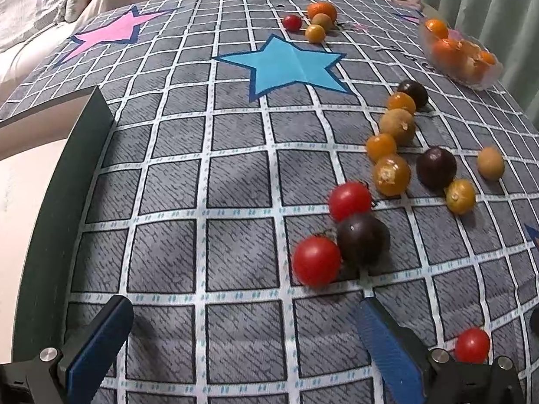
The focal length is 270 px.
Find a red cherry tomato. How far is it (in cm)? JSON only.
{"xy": [316, 262], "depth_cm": 10.5}
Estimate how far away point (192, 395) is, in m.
0.095
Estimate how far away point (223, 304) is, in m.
0.115
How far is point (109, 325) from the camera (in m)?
0.085
